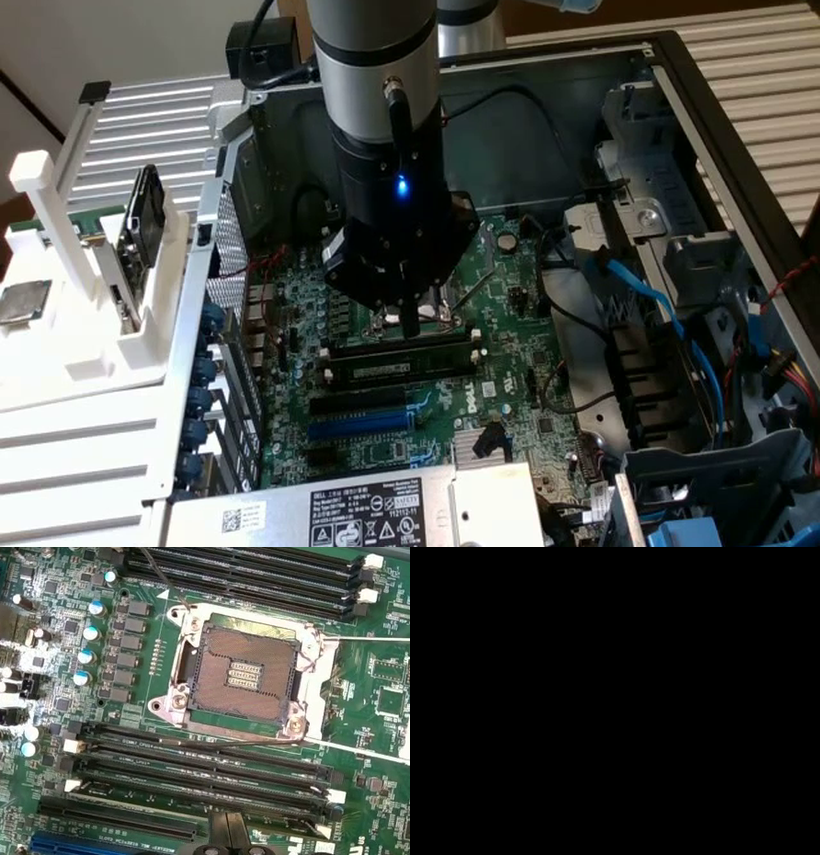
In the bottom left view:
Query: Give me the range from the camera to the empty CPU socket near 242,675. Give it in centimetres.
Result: 21.8 centimetres.
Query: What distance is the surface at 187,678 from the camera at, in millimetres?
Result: 216 millimetres.
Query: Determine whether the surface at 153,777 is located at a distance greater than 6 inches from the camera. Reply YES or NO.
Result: YES.
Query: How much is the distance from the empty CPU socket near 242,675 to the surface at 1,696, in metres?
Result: 0.144 metres.
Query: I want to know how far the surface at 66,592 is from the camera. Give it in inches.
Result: 8.4 inches.
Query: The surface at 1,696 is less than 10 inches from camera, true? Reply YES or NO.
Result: YES.
